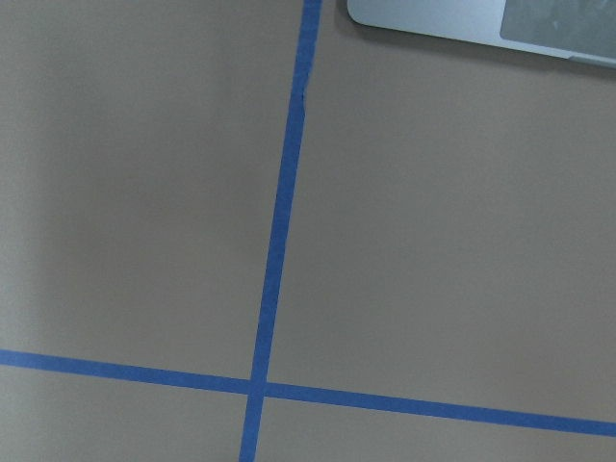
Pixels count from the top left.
[request] What depth does the camera see pixel [244, 155] at?
Options: 0.07 m | 0.13 m | 0.03 m | 0.26 m
[reply] 0.26 m
[request] Compute the norm of the vector from pixel [244, 155] to pixel [303, 300].
Options: 0.16 m | 0.29 m | 0.09 m
[reply] 0.09 m
[request] please estimate depth for pixel [206, 360]
Options: 0.16 m | 0.28 m | 0.05 m | 0.09 m
[reply] 0.28 m
[request] How far away does pixel [26, 205] sit from the point where this was shot?
Options: 0.26 m | 0.57 m | 1.25 m
[reply] 0.26 m
[request] Tell me the distance between pixel [270, 393] and pixel [206, 360].
Options: 0.02 m | 0.01 m | 0.05 m | 0.09 m
[reply] 0.05 m
[request] What's the depth of pixel [270, 393] in this frame?
Options: 0.58 m | 0.28 m
[reply] 0.28 m
